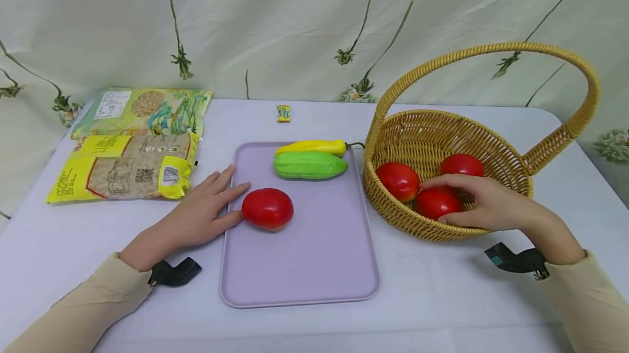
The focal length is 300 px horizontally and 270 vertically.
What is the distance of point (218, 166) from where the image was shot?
1.720ft

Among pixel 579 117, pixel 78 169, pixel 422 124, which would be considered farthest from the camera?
pixel 422 124

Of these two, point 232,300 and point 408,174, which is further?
point 408,174

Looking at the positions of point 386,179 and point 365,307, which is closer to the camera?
point 365,307

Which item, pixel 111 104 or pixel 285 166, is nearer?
pixel 285 166

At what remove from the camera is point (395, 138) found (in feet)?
1.872

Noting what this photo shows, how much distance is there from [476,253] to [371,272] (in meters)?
0.170

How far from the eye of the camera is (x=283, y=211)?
44.0 centimetres

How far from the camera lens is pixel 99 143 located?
49.4 centimetres

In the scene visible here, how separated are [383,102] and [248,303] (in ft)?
1.098

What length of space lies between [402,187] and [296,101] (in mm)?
327

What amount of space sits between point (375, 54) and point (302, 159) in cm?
25.3

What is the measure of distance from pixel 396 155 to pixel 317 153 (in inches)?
6.35

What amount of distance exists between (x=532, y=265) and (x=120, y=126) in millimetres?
681

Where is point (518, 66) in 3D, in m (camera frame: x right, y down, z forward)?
(0.401, -0.240, 0.586)

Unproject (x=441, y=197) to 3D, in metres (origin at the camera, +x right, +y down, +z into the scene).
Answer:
(0.186, 0.034, 0.443)

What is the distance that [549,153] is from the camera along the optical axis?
42.4 centimetres

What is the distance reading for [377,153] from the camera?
55.9cm

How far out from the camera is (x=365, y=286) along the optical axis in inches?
16.75

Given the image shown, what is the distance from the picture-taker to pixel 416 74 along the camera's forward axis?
0.329 metres

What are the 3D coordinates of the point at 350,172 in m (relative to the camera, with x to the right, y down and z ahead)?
(0.064, -0.007, 0.534)

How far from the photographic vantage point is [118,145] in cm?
49.0

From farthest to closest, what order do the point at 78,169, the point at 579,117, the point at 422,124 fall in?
1. the point at 422,124
2. the point at 78,169
3. the point at 579,117
